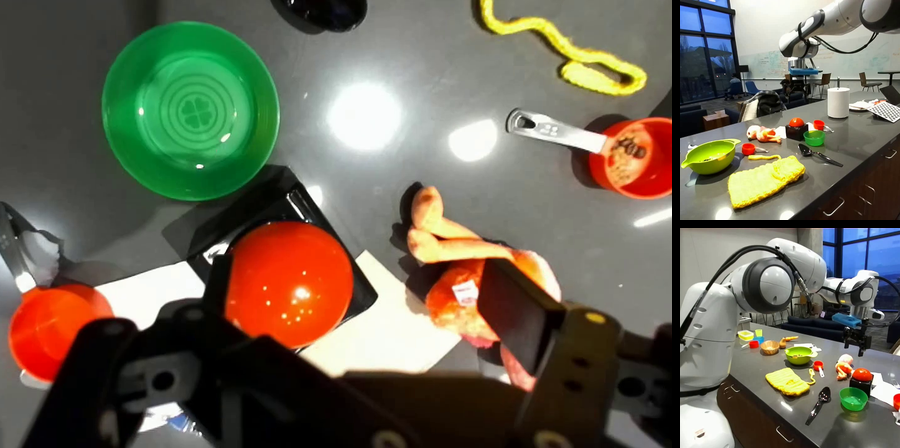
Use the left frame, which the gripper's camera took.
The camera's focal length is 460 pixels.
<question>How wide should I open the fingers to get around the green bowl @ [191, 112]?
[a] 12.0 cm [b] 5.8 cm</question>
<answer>[a]</answer>
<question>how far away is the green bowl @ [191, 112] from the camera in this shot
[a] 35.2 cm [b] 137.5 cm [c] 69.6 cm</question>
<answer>[a]</answer>
